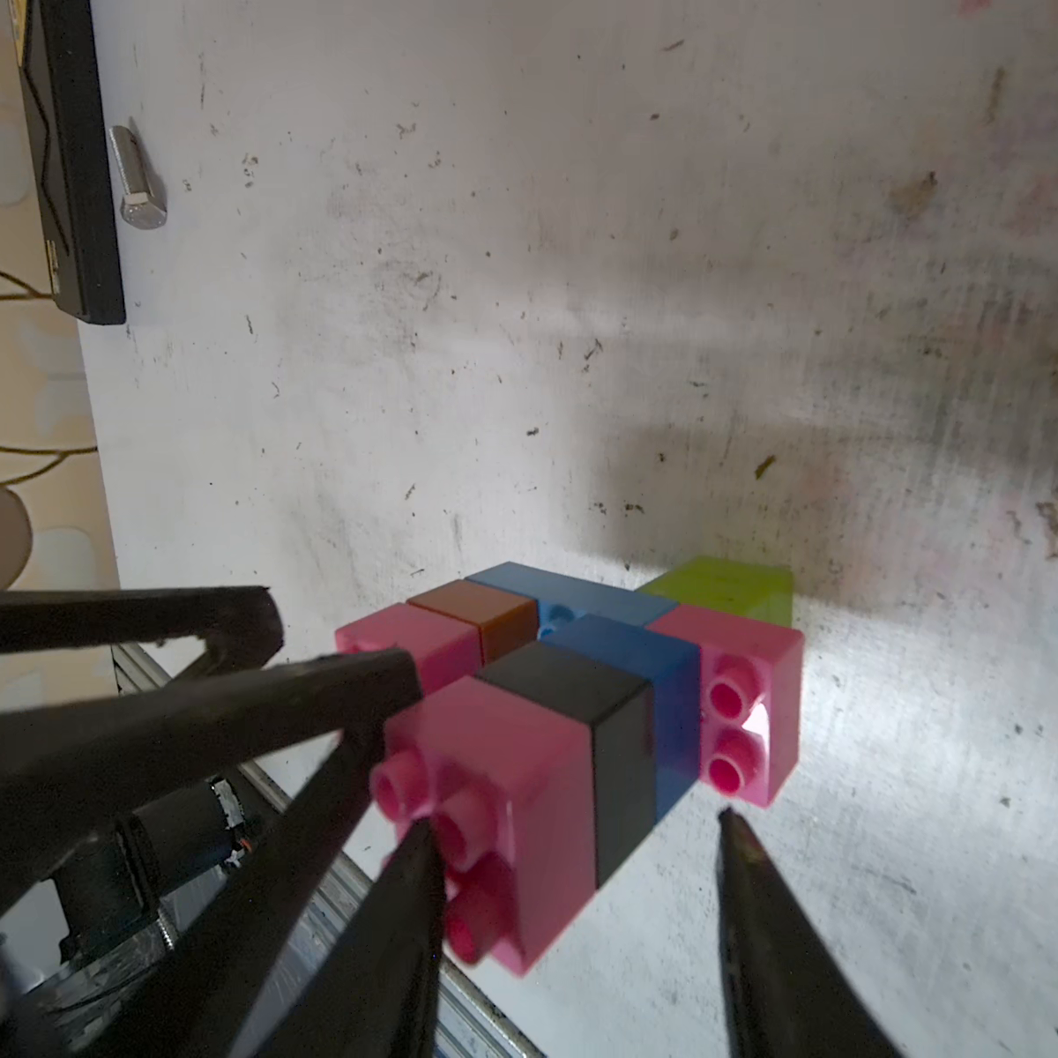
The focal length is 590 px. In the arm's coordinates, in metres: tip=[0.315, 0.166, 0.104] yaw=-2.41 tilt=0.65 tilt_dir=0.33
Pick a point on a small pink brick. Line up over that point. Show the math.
Small pink brick: pixel (748, 651)
Spot straight below the gripper: (588, 853)
Error right in the image ≈ 0.008 m
Error up in the image ≈ 0.016 m
Image right, in the arm's axes = (cos(yaw), sin(yaw)) = (cos(-2.41), sin(-2.41)) = (-0.744, -0.668)
Image up, in the arm's axes = (-sin(yaw), cos(yaw)) = (0.668, -0.744)
Move = error right × image right + error up × image up = 0.008 × (-0.744, -0.668) + 0.016 × (0.668, -0.744) = (0.005, -0.017) m
Target = tip + move = (0.315, 0.166) + (0.005, -0.017) = (0.320, 0.149) m
Distance to move = √(0.005² + (-0.017)²) = 0.018 m
Lined up before moving (within 0.02 m)? 0.018 < 0.02, so yes
